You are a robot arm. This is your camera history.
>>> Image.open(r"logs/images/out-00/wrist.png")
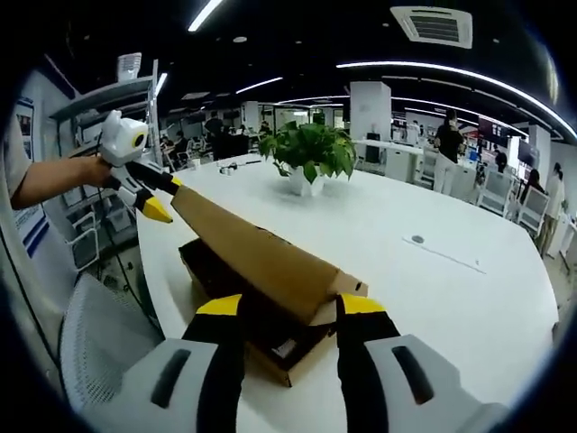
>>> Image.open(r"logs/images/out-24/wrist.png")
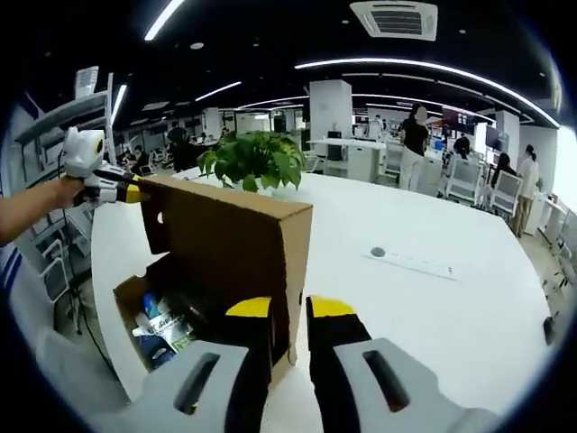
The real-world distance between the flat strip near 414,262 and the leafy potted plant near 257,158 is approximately 53.1 centimetres.
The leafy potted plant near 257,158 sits 56.6 centimetres from the camera.
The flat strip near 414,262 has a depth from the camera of 38.7 centimetres.
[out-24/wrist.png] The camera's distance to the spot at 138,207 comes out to 80.4 centimetres.
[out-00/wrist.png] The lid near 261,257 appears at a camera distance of 13.0 centimetres.
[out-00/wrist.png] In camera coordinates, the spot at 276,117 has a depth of 562.0 centimetres.
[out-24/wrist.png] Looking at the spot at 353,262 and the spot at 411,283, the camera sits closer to the spot at 411,283.
